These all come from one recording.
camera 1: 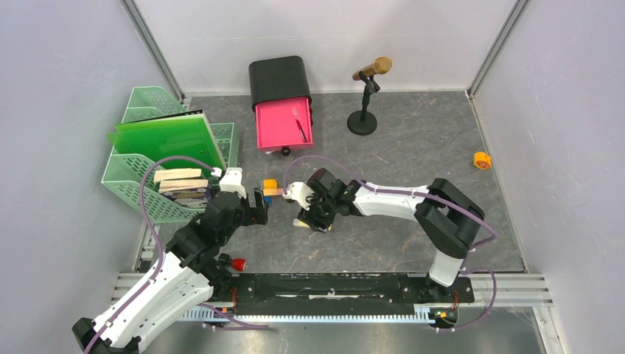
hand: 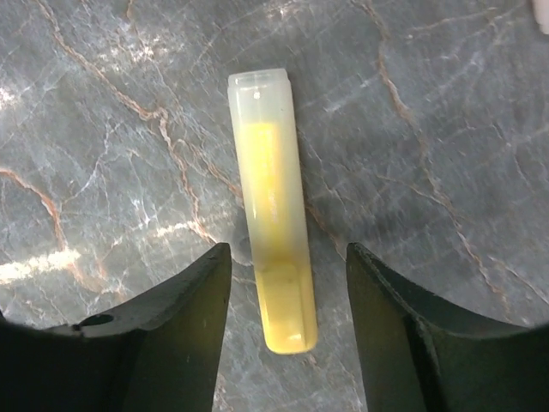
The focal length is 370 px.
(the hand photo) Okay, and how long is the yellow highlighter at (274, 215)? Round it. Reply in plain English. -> Approximately 0.12 metres.
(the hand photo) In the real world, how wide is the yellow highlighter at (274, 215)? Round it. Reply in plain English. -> Somewhere near 0.02 metres.
